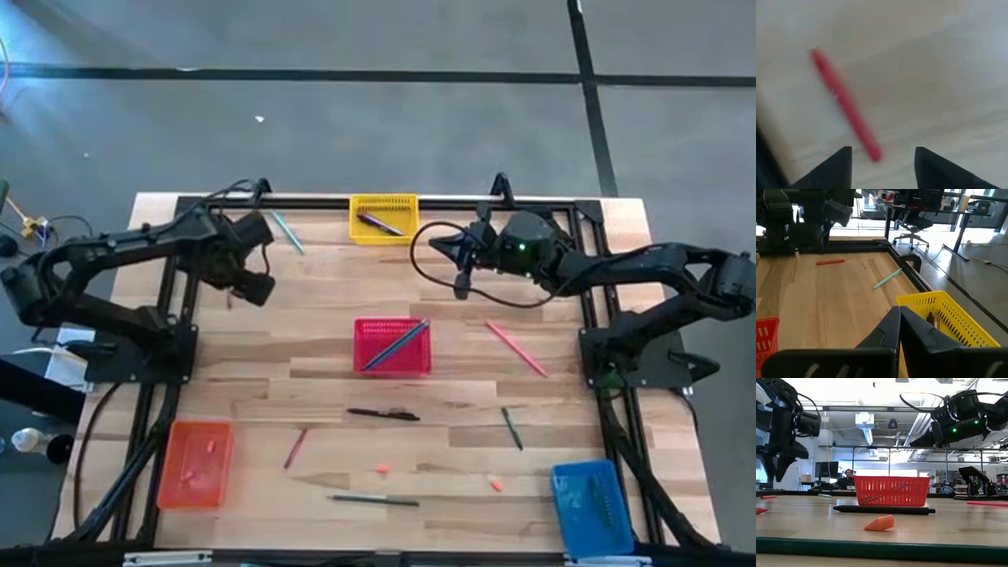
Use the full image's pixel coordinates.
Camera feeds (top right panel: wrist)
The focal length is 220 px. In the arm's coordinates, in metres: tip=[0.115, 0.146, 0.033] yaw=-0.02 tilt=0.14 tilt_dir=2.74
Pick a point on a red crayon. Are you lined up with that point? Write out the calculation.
Red crayon: at (845, 103)
Where the gripper would land: (890, 125)
Error right in the picture ≈ -0.031 m
Error up in the picture ≈ 0.015 m
Picture right, in the arm's axes = (cos(yaw), sin(yaw)) = (cos(-0.02), sin(-0.02)) = (1.000, -0.020)
Picture up, in the arm's axes = (-sin(yaw), cos(yaw)) = (0.020, 1.000)
Move = error right × picture right + error up × picture up = -0.031 × (1.000, -0.020) + 0.015 × (0.020, 1.000) = (-0.031, 0.016) m
Target = tip + move = (0.115, 0.146) + (-0.031, 0.016) = (0.084, 0.162) m
Distance to move = √((-0.031)² + 0.016²) = 0.035 m
Lined up (within 0.02 m)? 0.035 ≥ 0.02, so no
